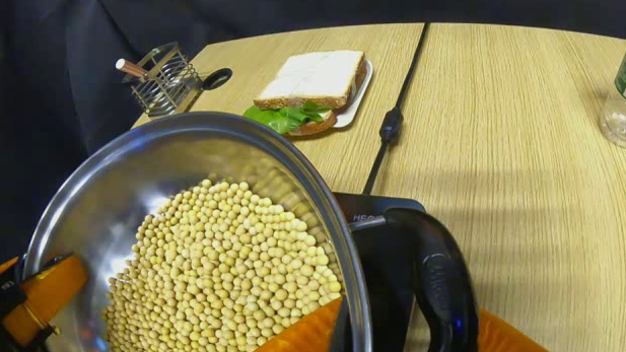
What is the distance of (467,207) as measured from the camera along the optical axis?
0.729ft

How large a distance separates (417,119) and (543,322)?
0.227 meters

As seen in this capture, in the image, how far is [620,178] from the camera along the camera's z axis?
0.599ft

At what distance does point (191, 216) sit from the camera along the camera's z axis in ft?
0.739

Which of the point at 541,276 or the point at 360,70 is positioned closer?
the point at 541,276

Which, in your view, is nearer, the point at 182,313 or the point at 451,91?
the point at 182,313

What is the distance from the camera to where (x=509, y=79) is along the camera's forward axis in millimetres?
291

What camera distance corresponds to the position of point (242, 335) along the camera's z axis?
0.165m

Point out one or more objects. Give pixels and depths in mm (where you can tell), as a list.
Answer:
- plate (352, 108): 302 mm
- black induction cooktop (376, 237)
- wooden table (571, 248): 172 mm
- black cable (394, 116)

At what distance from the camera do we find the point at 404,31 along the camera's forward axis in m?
0.405

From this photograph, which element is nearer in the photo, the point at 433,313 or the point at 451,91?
the point at 433,313

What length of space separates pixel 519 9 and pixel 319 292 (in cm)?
50.8

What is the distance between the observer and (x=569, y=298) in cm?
15.2

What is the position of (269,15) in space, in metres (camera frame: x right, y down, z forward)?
(-0.089, -0.302, 0.488)

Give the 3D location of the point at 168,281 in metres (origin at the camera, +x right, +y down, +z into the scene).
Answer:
(-0.104, 0.082, 0.202)

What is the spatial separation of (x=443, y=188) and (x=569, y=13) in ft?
1.352

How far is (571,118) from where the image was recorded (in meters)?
0.235

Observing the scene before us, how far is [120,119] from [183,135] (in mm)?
615
